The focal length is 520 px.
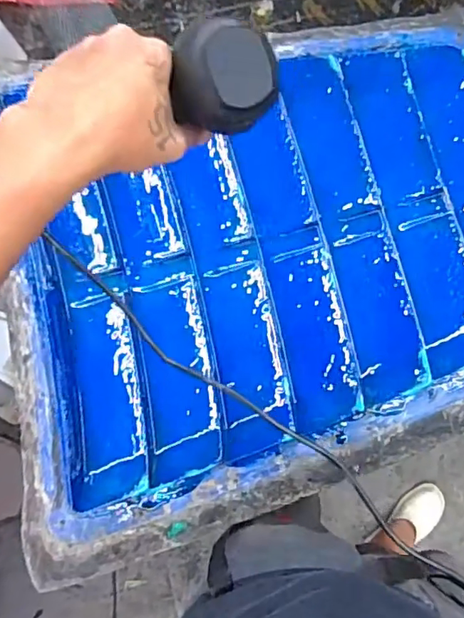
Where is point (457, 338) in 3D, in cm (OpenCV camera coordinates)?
(30.0, 4.0, 64.1)

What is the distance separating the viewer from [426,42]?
723 mm

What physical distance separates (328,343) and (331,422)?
0.106 metres

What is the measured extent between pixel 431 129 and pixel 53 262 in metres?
0.552

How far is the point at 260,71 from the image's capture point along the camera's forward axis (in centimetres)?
35.2

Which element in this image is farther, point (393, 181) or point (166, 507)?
point (393, 181)

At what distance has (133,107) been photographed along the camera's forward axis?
0.344 meters

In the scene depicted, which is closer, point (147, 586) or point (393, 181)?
point (393, 181)

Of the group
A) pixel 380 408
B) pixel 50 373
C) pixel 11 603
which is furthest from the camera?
pixel 11 603

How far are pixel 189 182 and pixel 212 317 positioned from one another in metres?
0.197

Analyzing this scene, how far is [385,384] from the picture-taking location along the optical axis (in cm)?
64.0

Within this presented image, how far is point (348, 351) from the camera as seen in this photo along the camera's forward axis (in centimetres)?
66.9

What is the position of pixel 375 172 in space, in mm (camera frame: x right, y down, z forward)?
(209, -194, 728)

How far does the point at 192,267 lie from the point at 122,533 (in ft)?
1.152

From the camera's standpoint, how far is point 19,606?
1.399 meters

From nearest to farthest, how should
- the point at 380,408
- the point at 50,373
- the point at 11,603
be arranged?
the point at 380,408, the point at 50,373, the point at 11,603

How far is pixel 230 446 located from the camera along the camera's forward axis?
648 mm

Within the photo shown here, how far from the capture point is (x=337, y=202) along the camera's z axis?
73.0 cm

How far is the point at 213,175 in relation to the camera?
753 millimetres

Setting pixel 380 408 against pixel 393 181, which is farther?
pixel 393 181

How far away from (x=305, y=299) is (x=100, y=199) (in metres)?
0.311

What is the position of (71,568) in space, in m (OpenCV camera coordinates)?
(-0.185, 0.311, 0.640)

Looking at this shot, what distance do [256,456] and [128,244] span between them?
338mm
